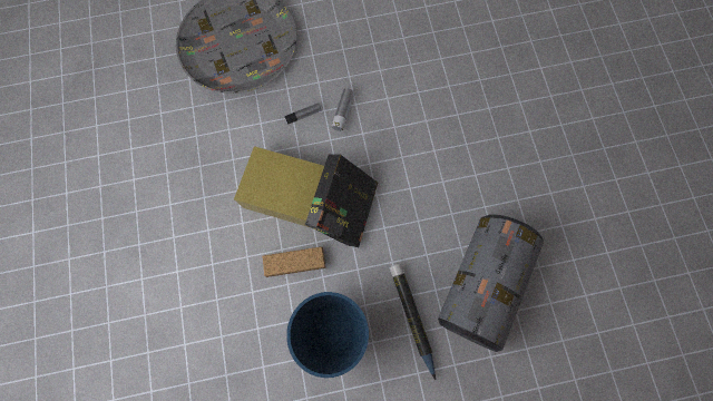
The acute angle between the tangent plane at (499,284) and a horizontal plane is 2 deg.
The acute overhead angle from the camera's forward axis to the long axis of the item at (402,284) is 16 deg.
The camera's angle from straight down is 15 deg.
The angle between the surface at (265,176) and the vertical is 90 deg.
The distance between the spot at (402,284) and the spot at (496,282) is 3.8 in.
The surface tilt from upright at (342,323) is 90 deg.
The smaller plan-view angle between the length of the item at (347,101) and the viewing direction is 18 deg.
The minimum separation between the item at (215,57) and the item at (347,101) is 2.9 in.
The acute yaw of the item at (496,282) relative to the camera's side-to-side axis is 64 deg.
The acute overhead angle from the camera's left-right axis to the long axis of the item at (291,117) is 23 deg.
